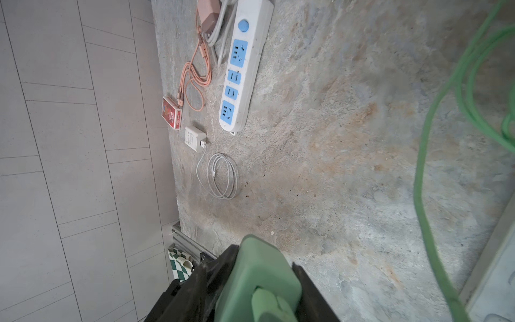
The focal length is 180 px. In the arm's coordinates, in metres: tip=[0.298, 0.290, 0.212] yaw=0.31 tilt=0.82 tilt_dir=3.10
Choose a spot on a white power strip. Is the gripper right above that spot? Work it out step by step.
White power strip: at (254, 11)
Going straight down, the gripper lands at: (361, 189)
Gap right in the image: about -0.159 m
Gap up in the image: about 0.229 m
Image right, in the arm's axes = (cos(yaw), sin(yaw)) = (cos(0.31), sin(0.31)) = (0.952, 0.305)
Image up, in the arm's axes = (-sin(yaw), cos(yaw)) = (-0.305, 0.952)
Move = gap right * image right + gap up * image up = -0.159 * (0.952, 0.305) + 0.229 * (-0.305, 0.952) = (-0.221, 0.170) m
Target = tip + move = (0.298, 0.290) + (-0.221, 0.170) = (0.077, 0.460) m
Length of the move = sqrt((-0.221)^2 + 0.170^2) = 0.279 m
Lined up (within 0.02 m)? 0.279 >= 0.02, so no
